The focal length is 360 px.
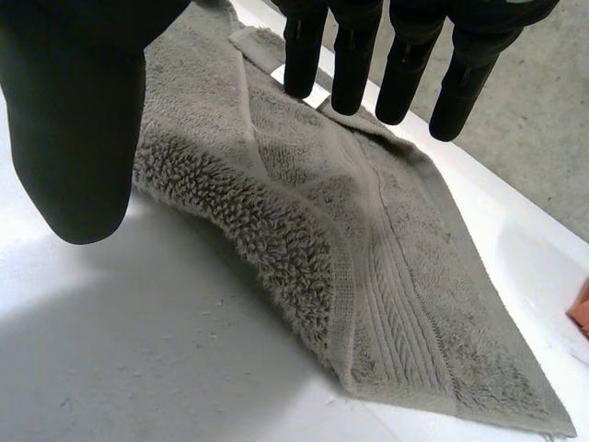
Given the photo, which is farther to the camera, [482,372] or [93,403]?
[482,372]

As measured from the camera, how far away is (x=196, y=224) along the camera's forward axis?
144 millimetres

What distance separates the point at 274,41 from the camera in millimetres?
321

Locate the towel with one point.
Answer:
(368, 249)

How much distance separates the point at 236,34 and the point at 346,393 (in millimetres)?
278

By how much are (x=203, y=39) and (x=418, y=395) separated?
0.843ft

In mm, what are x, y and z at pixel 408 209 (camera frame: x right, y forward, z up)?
(73, 225, 5)

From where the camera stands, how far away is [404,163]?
0.280m

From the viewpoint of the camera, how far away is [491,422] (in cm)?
14.2

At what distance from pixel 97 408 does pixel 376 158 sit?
22.5cm

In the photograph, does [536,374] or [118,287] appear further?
[536,374]

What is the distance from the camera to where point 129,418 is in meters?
0.095

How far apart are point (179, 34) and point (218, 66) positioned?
0.041 meters

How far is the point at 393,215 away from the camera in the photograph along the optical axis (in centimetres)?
21.1

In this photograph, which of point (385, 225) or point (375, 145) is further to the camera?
point (375, 145)

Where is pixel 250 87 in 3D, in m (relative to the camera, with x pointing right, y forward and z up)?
(-0.028, 0.248, 0.090)

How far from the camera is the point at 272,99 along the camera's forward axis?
252 mm

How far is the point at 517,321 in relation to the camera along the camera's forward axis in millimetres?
215
